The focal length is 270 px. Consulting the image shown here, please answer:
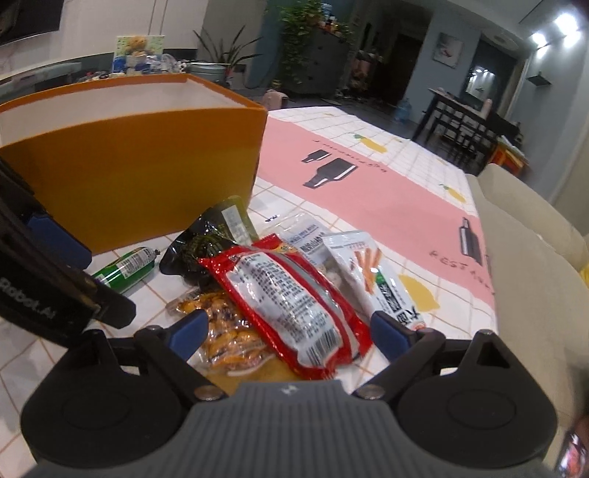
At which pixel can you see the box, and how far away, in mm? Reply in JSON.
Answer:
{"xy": [140, 177], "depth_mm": 180}

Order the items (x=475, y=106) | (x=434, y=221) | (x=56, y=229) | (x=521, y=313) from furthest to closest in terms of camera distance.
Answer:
1. (x=475, y=106)
2. (x=434, y=221)
3. (x=521, y=313)
4. (x=56, y=229)

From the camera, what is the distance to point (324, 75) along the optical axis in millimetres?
2974

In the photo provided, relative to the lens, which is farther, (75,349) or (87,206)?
(87,206)

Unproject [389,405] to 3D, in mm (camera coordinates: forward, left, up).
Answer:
(53, -23, -36)

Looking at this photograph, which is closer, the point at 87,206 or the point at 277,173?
the point at 87,206

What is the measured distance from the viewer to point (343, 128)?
69.4cm

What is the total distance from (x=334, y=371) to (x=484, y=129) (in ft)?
11.58

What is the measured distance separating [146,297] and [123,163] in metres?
0.10

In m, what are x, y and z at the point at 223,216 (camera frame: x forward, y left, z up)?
(0.237, 0.059, 0.029)

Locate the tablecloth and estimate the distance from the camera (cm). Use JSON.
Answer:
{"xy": [368, 184], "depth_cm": 43.3}

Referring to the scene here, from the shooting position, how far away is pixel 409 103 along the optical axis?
404.7 cm

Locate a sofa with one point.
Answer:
[534, 276]

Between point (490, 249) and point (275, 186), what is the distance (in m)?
0.39

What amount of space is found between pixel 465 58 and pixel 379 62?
1.80 m

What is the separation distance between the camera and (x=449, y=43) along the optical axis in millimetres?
3065

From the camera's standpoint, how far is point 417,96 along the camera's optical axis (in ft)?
12.82

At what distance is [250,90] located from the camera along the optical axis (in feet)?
8.15

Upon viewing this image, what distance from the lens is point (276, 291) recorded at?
160mm

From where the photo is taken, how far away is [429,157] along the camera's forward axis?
30.19 inches
